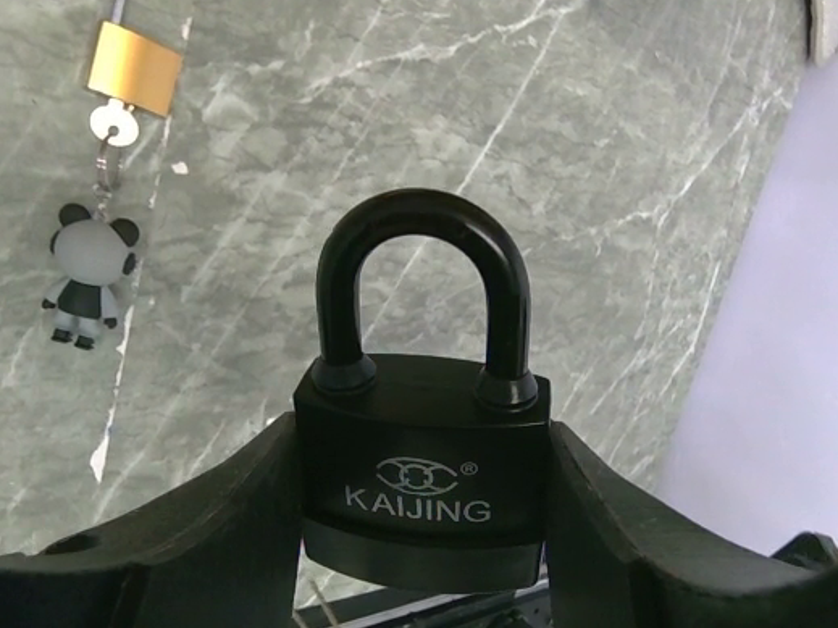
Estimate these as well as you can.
**Question:** If a lidar swept both from the same distance, which of the black KAIJING padlock near (x=423, y=451) or the brass padlock near (x=133, y=71) would it hit with fewer beams?
**Answer:** The brass padlock.

**Question:** If a card slides sideways across the lens and the panda charm is still visible after the black KAIJING padlock near (x=423, y=451) is hidden, which side did the card come from, left or right?
**Answer:** Right.

**Question:** Suppose two grippers wait at opposite side edges of the image. Which one, left or right, has the shorter reach to the panda charm?
**Answer:** Left.

**Question:** Keeping the brass padlock near (x=133, y=71) visible while masking the black KAIJING padlock near (x=423, y=451), from which side of the image should a card slide in: right or left?
**Answer:** Right.

**Question:** Suppose the black KAIJING padlock near (x=423, y=451) gets the label 'smaller item' and the brass padlock near (x=133, y=71) gets 'larger item'. Is that labeling mistaken?
**Answer:** Yes.

**Question:** Because of the brass padlock near (x=133, y=71), which side of the frame is the risky lane, right or left?
**Answer:** Left.

